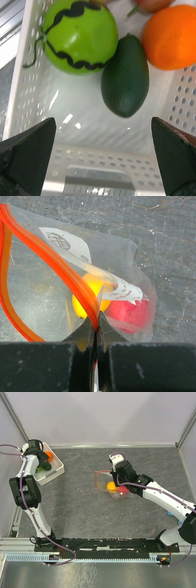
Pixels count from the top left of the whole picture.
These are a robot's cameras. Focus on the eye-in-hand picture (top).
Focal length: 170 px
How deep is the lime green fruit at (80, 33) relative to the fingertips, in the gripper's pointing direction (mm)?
59 mm more.
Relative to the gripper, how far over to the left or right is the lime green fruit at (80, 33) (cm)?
From here, 1.9 cm left.
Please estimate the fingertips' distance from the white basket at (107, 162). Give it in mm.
approx 106 mm
